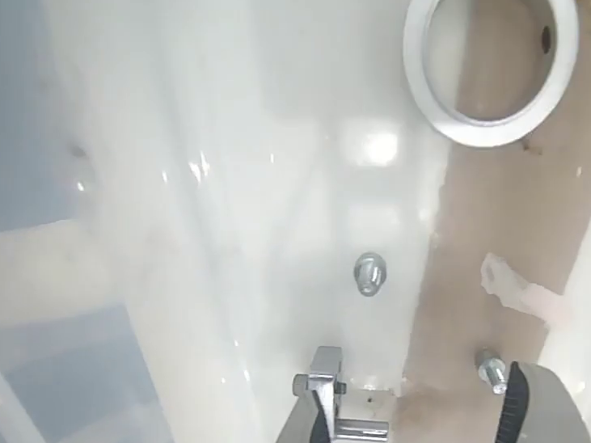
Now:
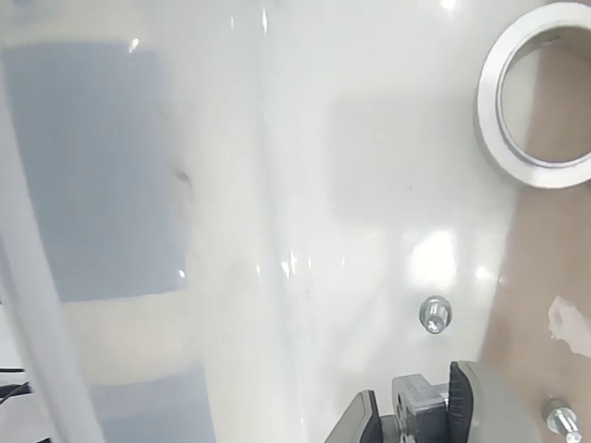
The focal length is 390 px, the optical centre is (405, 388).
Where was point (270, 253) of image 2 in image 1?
[192, 208]
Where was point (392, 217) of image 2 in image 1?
[321, 169]
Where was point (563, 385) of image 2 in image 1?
[493, 335]
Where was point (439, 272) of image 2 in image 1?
[371, 228]
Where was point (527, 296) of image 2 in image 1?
[460, 252]
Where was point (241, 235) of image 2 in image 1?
[157, 188]
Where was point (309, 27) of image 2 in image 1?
out of view
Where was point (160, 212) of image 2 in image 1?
[62, 163]
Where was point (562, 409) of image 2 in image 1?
[493, 360]
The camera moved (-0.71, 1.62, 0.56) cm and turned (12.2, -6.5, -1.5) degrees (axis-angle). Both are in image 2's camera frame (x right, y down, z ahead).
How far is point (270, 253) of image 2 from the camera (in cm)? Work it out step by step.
Same point in image 1: (192, 208)
Lens distortion: too large to triangulate
Estimated depth ≈ 14.6 cm
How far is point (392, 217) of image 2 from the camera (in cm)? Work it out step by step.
Same point in image 1: (321, 169)
Lens distortion: small
With the camera's turn undone = (321, 169) rotated by (-12.2, 6.5, 1.5) degrees = (376, 269)
Disparity in y = 269 - 217 = 52 px
Pixels from centre = 269 - 388 = -119 px
Depth = (focal length · move down - pixels from centre · move ahead) / disparity = (390 · 1.62 - (-119) · 0.56) / 52 = (631.8 - (-66.64)) / 52 = 698.44 / 52 = 13.4 cm
